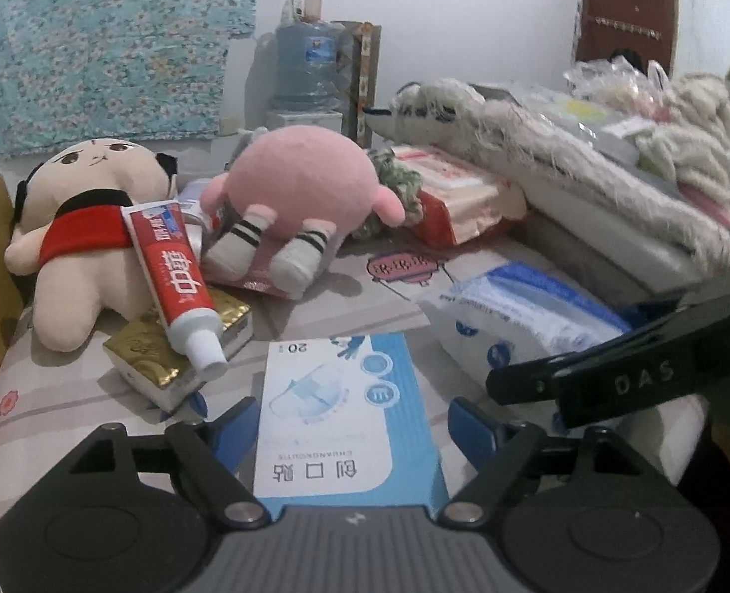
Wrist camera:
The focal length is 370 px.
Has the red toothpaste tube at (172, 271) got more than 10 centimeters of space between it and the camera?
Yep.
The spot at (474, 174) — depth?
About 32.5 centimeters.
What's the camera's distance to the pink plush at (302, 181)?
It's roughly 19.4 centimeters from the lens.
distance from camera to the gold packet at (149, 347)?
The camera is 15.6 centimeters from the gold packet at (149, 347).
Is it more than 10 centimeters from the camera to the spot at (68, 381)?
Yep.
